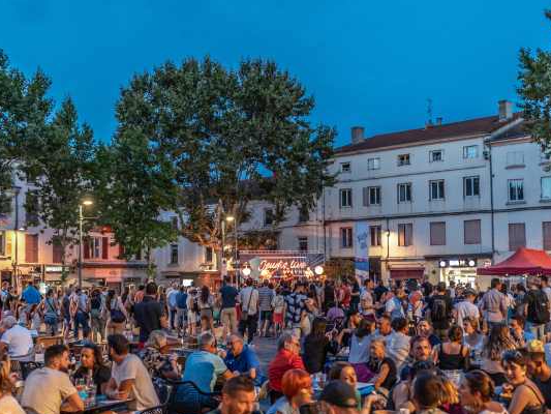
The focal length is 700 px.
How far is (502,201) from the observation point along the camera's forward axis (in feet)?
131

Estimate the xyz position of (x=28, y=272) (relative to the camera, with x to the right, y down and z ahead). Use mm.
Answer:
(-15851, 4219, 44483)

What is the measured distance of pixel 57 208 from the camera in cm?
3312

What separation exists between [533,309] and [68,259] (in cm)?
3679

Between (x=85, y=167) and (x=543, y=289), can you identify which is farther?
(x=85, y=167)

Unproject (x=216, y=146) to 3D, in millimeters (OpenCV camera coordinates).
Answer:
(-2868, -2918, 34151)

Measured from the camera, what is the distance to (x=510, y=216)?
130ft

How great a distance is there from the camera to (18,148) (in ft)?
90.6

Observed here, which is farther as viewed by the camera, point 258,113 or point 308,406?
point 258,113

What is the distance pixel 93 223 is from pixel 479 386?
32.8 meters

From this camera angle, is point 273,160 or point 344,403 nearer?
point 344,403

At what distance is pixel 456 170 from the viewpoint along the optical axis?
41571mm

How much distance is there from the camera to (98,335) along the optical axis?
2065 cm

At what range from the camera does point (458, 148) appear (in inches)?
1639

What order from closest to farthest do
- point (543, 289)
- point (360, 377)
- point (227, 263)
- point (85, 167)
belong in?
point (360, 377), point (543, 289), point (85, 167), point (227, 263)

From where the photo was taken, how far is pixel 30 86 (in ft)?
93.4

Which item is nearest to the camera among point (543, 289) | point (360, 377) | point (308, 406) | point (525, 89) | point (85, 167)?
point (308, 406)

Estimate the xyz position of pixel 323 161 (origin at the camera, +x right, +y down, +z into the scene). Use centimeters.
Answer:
(243, -228, 3612)

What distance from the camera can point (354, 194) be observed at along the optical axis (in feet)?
149

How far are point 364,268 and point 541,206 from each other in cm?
1789

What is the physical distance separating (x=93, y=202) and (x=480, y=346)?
26.6 m

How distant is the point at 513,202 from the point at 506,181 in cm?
125

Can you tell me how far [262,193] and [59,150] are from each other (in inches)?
418
